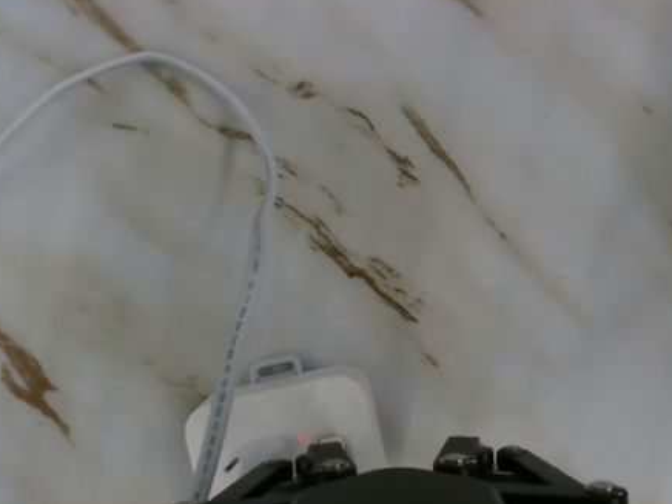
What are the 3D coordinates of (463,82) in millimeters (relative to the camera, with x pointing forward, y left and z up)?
(297, -55, 73)

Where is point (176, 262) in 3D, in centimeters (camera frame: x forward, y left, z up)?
(31.1, 6.9, -0.5)

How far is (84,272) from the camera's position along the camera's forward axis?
1.034 ft

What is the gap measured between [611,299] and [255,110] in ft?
0.573

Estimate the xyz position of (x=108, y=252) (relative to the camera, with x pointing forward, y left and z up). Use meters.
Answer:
(0.314, 0.098, 0.000)

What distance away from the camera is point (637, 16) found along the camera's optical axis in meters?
0.289

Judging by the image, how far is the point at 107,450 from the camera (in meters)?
0.316

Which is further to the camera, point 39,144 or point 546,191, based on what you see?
point 39,144

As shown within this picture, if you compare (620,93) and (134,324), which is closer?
(620,93)

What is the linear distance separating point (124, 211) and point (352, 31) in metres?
0.125

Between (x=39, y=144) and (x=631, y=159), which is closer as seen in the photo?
(x=631, y=159)

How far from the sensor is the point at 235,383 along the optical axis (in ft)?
1.014

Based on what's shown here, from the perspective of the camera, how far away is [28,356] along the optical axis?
31.8 centimetres

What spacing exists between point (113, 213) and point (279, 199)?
7.2 cm

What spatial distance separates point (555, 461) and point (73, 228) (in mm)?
234

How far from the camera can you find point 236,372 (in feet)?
1.014

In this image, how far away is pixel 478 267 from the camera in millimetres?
299

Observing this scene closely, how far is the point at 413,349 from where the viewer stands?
0.302m

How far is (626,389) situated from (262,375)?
159 millimetres

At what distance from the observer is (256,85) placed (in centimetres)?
30.6

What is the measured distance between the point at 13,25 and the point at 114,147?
0.219 ft
